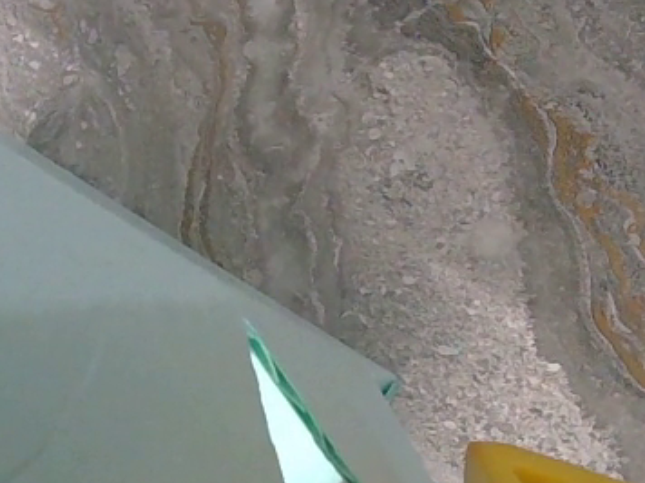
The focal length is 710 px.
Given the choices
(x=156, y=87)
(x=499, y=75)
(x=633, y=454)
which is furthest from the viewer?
(x=156, y=87)

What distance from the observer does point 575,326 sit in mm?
193

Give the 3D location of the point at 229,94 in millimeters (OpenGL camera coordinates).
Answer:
(-30, 48, -230)

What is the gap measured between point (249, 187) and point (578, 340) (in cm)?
10.9

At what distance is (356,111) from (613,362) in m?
0.105

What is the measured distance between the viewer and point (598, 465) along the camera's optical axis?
18.7 centimetres

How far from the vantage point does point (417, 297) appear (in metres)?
0.206

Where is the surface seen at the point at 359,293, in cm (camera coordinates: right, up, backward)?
(1.1, -1.5, -21.1)

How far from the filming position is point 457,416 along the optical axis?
19.9cm

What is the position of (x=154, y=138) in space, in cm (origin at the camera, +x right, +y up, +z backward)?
(-5.5, 3.4, -23.6)

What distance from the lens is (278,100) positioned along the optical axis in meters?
0.225

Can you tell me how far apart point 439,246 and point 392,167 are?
0.092ft

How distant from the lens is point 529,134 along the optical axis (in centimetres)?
20.2

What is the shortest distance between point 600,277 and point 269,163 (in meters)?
0.105

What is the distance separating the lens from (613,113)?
19.7 centimetres

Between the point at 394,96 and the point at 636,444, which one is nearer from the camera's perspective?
the point at 636,444

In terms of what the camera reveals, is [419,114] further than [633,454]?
Yes

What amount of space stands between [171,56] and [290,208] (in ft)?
0.224

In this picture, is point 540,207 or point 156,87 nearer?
point 540,207

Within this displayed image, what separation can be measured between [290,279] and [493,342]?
63 millimetres

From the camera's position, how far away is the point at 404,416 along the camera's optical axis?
201mm

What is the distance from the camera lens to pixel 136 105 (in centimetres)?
23.9

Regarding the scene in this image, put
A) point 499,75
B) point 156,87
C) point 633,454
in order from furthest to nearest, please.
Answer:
point 156,87 > point 499,75 > point 633,454
